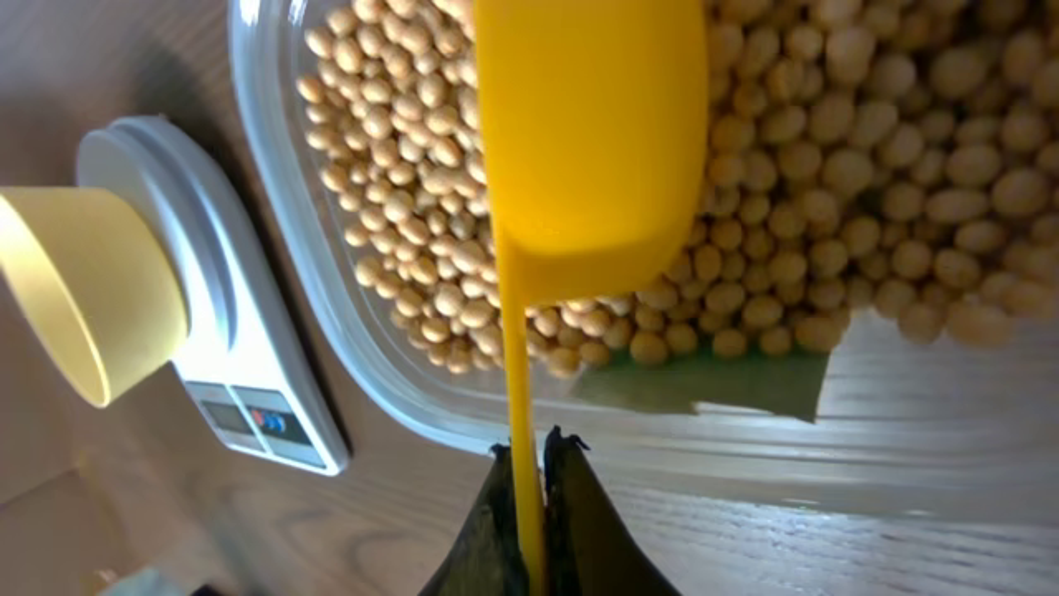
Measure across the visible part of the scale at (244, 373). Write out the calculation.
Actual span: about 21.9 cm
Edges: (120, 119), (304, 469)
Apparent span = sqrt((304 - 120)^2 + (469 - 119)^2) = 395 px
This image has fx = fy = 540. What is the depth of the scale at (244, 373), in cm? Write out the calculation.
Distance from the camera = focal length * actual span / apparent span = 540 * 21.9 / 395 = 29.9 cm
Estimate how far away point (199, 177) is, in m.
0.264
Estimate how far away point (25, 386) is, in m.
0.838
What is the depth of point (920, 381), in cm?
13.1
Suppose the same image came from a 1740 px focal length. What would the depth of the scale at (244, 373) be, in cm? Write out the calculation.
Distance from the camera = focal length * actual span / apparent span = 1740 * 21.9 / 395 = 96.5 cm
